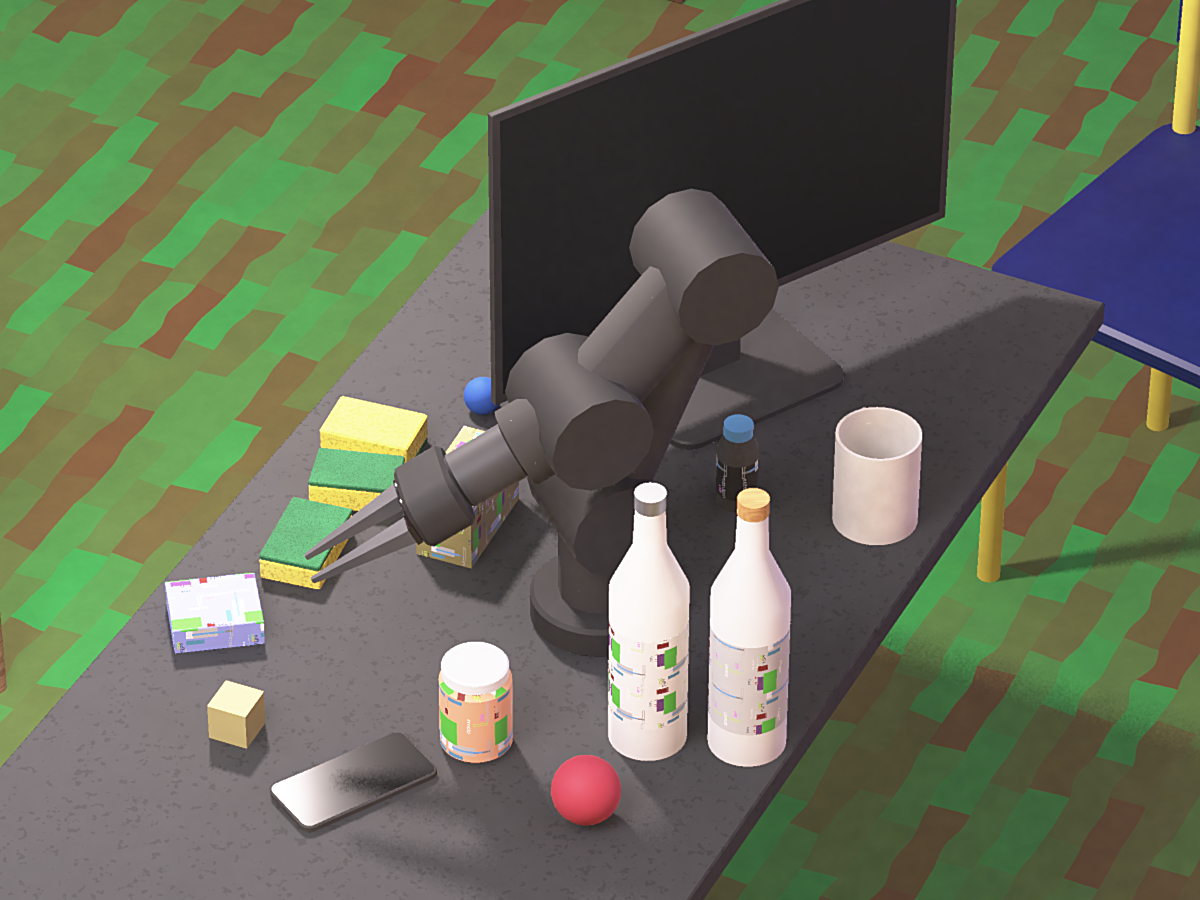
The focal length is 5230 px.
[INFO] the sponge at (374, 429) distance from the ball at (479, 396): 0.12 m
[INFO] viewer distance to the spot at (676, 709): 5.01 m
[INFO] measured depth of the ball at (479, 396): 5.43 m
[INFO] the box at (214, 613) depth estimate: 5.16 m
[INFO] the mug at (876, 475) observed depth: 5.24 m
